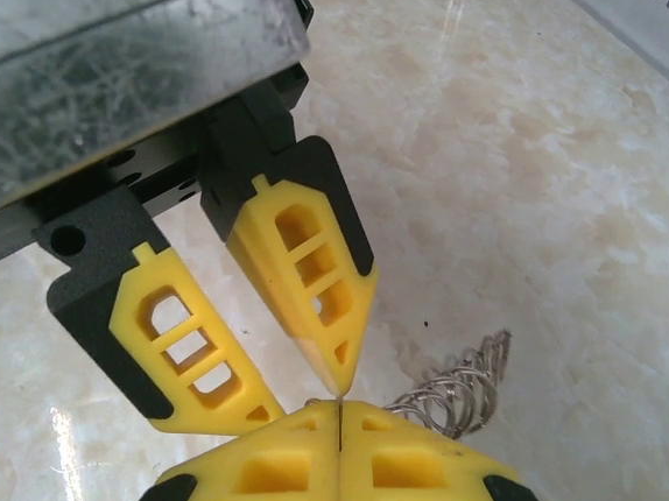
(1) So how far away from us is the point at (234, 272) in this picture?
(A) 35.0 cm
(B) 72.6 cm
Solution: A
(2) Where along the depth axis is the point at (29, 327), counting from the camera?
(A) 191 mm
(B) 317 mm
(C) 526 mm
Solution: B
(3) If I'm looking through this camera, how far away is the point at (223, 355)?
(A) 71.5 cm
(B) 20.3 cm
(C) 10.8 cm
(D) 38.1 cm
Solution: C
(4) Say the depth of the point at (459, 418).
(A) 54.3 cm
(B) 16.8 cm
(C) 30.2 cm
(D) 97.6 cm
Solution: C
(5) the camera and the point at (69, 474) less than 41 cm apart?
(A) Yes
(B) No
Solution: A
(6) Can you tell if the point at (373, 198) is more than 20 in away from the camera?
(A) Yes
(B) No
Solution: B
